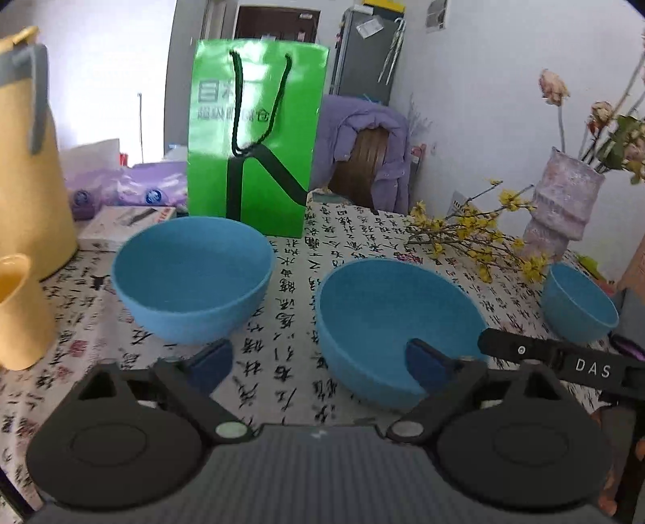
Tell me if the purple jacket at (396, 148) is farther away than the green paper bag at (253, 141). Yes or no?
yes

I want to know how far the pink vase at (560, 201) is from the camera.
40.8cm

The point at (356, 315) or the calligraphy-print tablecloth at (290, 282), which one's closer?
the point at (356, 315)

What's the spatial distance between the pink vase at (560, 201) and the purple jacket at (396, 148)?
64.5cm

